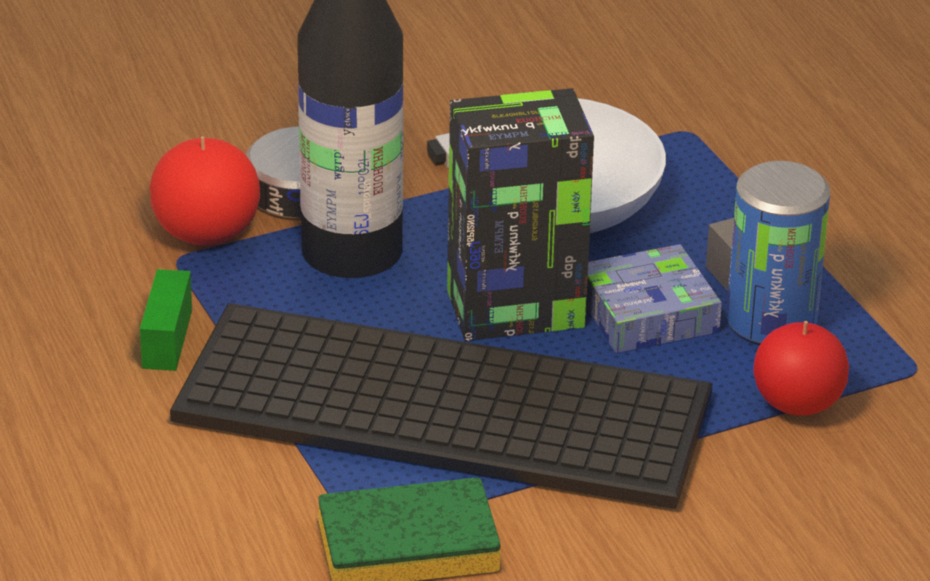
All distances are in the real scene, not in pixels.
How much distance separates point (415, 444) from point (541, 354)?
0.498ft

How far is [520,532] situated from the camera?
203.6 centimetres

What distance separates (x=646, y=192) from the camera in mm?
2282

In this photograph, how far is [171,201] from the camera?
2254 millimetres

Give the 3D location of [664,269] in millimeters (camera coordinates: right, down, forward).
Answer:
(146, -16, 2232)

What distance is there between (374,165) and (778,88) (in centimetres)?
43.3

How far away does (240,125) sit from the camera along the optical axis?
243.6cm

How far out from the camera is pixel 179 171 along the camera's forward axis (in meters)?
2.25

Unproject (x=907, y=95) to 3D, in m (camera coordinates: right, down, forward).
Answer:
(0.361, -0.159, 2.487)

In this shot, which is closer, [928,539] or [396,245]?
[928,539]

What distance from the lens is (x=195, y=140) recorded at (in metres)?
2.28

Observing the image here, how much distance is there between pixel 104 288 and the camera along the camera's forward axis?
225.3 cm

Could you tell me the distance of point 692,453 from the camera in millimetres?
2096

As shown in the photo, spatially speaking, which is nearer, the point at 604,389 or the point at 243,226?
the point at 604,389

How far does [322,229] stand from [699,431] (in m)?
0.33

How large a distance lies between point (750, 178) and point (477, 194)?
197mm

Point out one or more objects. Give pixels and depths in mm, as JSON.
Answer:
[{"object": "can", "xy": [777, 248], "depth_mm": 2151}, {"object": "box", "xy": [651, 298], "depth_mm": 2202}]
